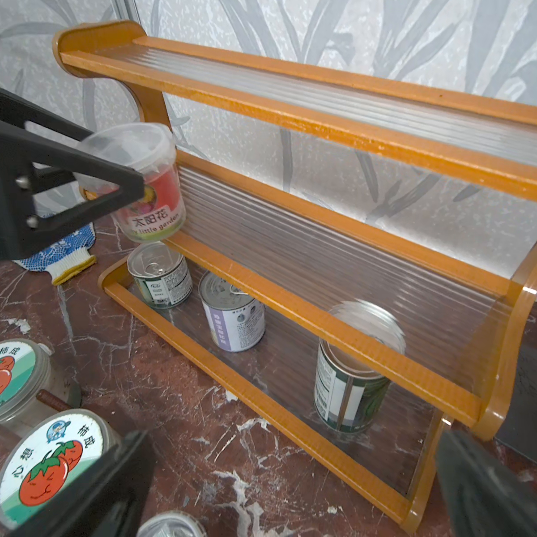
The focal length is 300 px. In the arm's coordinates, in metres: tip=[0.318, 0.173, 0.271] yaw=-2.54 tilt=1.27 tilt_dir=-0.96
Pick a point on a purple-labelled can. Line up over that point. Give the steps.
Purple-labelled can: at (233, 310)
Spot straight below the gripper: below the picture
Error right in the picture ≈ -0.073 m
Error up in the picture ≈ 0.182 m
Picture right, in the arm's axes = (cos(yaw), sin(yaw)) = (cos(-2.54), sin(-2.54)) = (-0.824, -0.566)
Picture up, in the arm's axes = (-sin(yaw), cos(yaw)) = (0.566, -0.824)
Move = error right · picture right + error up · picture up = -0.073 · (-0.824, -0.566) + 0.182 · (0.566, -0.824) = (0.163, -0.109) m
Goal = tip + move = (0.318, 0.173) + (0.163, -0.109) = (0.481, 0.064) m
Length of the move = √(0.163² + (-0.109)²) = 0.196 m
Lined up before moving (within 0.02 m)? 0.196 ≥ 0.02, so no
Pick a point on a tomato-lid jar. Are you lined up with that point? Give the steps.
Tomato-lid jar: at (63, 446)
Spot straight below the gripper: below the picture
Error right in the picture ≈ -0.201 m
Error up in the picture ≈ 0.053 m
Picture right, in the arm's axes = (cos(yaw), sin(yaw)) = (cos(-2.54), sin(-2.54)) = (-0.824, -0.566)
Picture up, in the arm's axes = (-sin(yaw), cos(yaw)) = (0.566, -0.824)
Move = error right · picture right + error up · picture up = -0.201 · (-0.824, -0.566) + 0.053 · (0.566, -0.824) = (0.196, 0.070) m
Goal = tip + move = (0.318, 0.173) + (0.196, 0.070) = (0.514, 0.243) m
Length of the move = √(0.196² + 0.070²) = 0.208 m
Lined up (within 0.02 m)? 0.208 ≥ 0.02, so no
